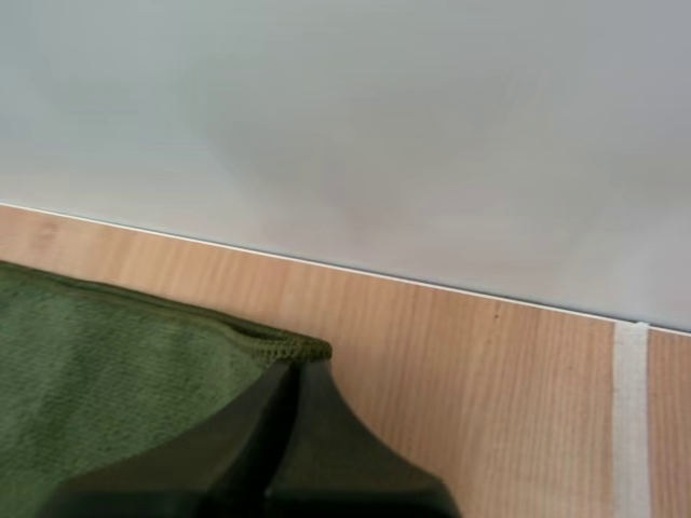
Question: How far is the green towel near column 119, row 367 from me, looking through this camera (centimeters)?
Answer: 17.5 centimetres

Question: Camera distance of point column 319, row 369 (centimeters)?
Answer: 10.8 centimetres

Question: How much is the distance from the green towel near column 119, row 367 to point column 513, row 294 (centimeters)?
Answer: 16.8 centimetres

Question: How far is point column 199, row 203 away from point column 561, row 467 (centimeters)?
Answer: 17.0 centimetres

